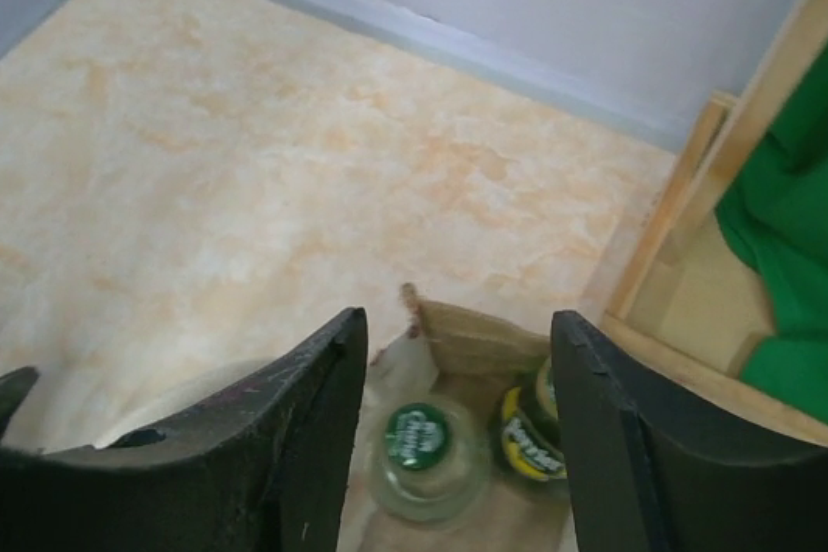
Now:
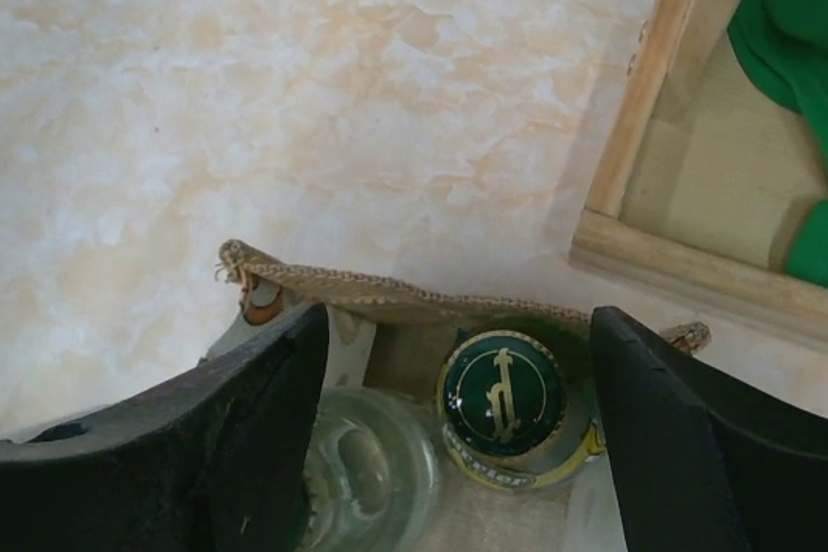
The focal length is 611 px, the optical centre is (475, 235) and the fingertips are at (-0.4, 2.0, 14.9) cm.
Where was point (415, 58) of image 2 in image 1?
[488, 186]
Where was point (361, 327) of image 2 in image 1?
[448, 356]
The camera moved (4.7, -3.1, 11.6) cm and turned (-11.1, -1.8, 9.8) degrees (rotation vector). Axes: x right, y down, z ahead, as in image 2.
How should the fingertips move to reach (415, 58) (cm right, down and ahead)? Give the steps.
Same point in image 1: (488, 186)
Lens distortion: small
Without the rotation = (488, 186) rotated by (11.1, 1.8, -9.8) degrees = (489, 61)
Shift in x = 489 - 415 = 74 px
Pixels from centre = 489 - 475 = 14 px
Depth = (focal length * move right - pixels from centre * move ahead) / shift = (611 * 4.7 - 14 * 11.6) / 74 = (2871.7 - 162.4) / 74 = 2709.3 / 74 = 36.6 cm
Right of the camera = (x - centre x) * depth / focal length = (415 - 475) * 36.6 / 611 = -3.6 cm
Down from the camera = (y - centre y) * depth / focal length = (58 - 235) * 36.6 / 611 = -10.6 cm
From the fingertips = (right, down, depth) - fingertips = (-3.6, -10.6, 36.6) - (-0.4, 2.0, 14.9) = (-3.2, -12.6, 21.7) cm
Is that point where the fingertips would close? no
